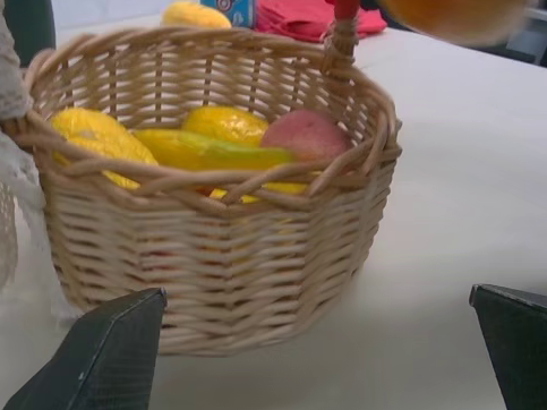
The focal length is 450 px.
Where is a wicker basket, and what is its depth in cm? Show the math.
Pixel: (249, 272)
Endpoints: (46, 197), (390, 182)
Size in the image = √((390 - 46)² + (197 - 182)²) = 344 px
Physical size ≈ 14.9 cm
Distance from the camera = focal length × physical size / size in the image = 450 × 14.9 / 344 = 19.5 cm
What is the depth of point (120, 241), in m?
0.17
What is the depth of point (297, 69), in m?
0.29
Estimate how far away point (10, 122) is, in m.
0.16
